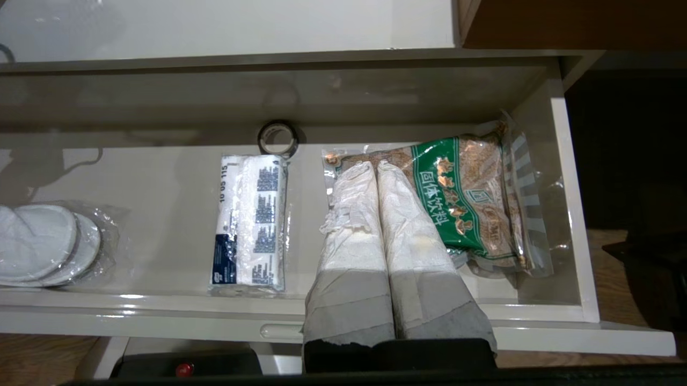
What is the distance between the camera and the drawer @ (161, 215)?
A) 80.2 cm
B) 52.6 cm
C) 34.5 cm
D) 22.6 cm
B
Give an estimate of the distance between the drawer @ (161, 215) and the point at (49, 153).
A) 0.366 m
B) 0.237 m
B
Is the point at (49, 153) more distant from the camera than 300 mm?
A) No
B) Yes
B
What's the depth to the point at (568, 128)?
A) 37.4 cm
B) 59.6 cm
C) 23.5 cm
A
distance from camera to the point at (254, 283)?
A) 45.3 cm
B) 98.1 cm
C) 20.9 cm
A
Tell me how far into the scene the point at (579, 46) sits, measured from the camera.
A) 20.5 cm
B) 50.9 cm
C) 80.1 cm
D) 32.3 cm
D
